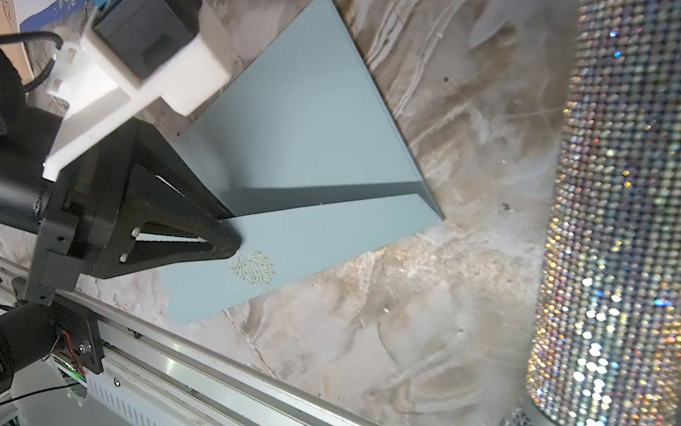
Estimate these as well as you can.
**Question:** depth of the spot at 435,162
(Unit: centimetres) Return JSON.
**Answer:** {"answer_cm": 20.0}

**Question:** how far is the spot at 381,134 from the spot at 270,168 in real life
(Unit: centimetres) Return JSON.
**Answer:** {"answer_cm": 6.8}

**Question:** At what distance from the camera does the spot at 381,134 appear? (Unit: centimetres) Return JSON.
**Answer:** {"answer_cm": 20.6}

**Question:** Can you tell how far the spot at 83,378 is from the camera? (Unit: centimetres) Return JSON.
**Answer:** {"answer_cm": 44.7}

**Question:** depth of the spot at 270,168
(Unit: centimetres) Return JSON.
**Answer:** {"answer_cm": 24.1}

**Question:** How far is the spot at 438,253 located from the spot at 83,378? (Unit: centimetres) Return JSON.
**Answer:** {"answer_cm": 45.1}

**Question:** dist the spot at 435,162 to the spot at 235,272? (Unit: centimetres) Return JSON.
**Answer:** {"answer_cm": 14.4}

